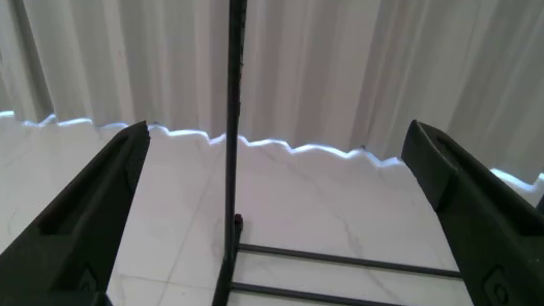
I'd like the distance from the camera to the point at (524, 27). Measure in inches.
46.8 inches

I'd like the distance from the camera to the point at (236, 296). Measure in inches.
35.6 inches

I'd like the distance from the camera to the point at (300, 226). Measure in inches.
45.4 inches

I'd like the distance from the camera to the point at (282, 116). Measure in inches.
58.9 inches

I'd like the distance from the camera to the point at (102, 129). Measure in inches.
57.5 inches

